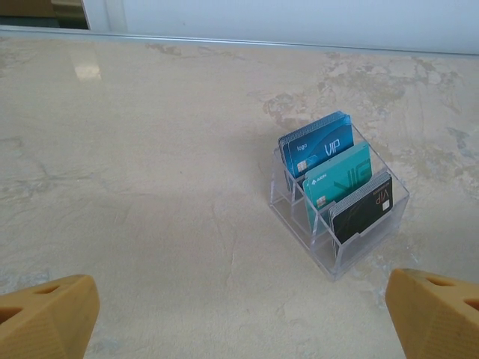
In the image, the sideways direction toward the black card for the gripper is right.
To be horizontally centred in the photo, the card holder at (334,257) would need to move left.
